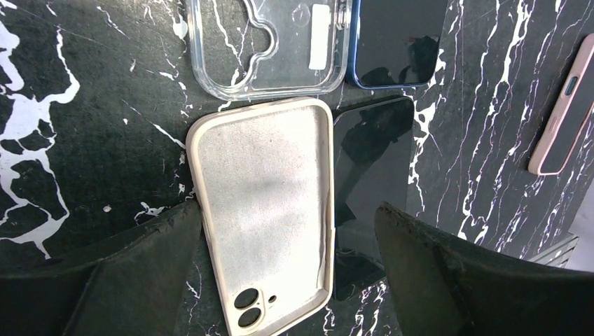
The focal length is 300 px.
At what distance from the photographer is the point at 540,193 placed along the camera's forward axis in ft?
1.305

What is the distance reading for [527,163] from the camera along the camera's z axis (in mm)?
342

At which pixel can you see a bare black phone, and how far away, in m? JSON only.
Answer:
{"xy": [371, 168], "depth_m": 0.201}

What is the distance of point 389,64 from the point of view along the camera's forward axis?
0.554 feet

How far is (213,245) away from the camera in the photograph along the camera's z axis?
0.515 ft

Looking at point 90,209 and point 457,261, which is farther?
point 90,209

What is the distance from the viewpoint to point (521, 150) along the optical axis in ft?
1.053

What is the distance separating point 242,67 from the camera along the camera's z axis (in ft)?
0.448

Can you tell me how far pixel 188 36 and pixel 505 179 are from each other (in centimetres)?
34.7

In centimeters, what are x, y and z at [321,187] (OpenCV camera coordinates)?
(1.8, 1.0, 18.3)

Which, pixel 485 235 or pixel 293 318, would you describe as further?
pixel 485 235

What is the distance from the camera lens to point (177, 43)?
4.73 inches

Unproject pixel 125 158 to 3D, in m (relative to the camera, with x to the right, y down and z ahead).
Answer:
(-0.069, -0.005, 0.125)

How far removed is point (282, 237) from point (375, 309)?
15.6cm

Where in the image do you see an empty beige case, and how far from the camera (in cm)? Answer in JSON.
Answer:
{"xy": [263, 210], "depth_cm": 16.9}

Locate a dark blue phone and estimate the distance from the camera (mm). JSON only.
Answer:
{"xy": [396, 42], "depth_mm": 166}

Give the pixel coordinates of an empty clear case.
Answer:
(270, 49)

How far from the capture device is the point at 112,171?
4.91 inches

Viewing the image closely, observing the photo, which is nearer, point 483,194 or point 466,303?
point 466,303

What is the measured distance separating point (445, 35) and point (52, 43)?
0.697 feet

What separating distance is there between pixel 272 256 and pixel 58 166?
0.385 ft
